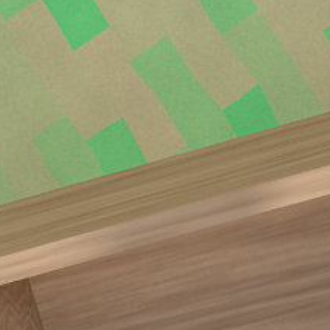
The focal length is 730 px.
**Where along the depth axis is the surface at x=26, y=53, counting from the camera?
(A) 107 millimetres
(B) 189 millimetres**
B

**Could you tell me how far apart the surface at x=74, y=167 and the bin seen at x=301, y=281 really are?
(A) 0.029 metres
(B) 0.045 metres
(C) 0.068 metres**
C

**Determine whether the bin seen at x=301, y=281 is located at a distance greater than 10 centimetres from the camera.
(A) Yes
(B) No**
A

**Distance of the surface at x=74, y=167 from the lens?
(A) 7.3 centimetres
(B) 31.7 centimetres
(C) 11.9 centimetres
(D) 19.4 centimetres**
D

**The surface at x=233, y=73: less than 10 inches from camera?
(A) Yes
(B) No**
A

